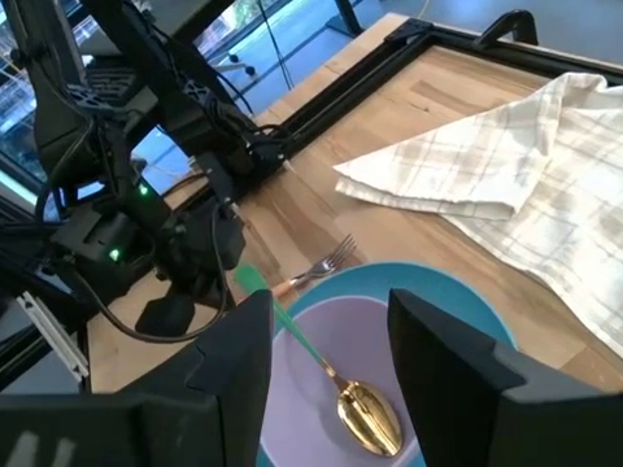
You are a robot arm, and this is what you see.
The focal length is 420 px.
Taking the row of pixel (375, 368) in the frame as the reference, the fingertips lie above it.
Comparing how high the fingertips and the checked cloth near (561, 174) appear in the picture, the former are lower.
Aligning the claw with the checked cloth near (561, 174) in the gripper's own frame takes 10.1 inches right and 1.5 inches down.
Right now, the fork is 16.0 inches from the gripper tips.
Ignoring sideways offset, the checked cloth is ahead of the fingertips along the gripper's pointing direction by 12.7 inches.
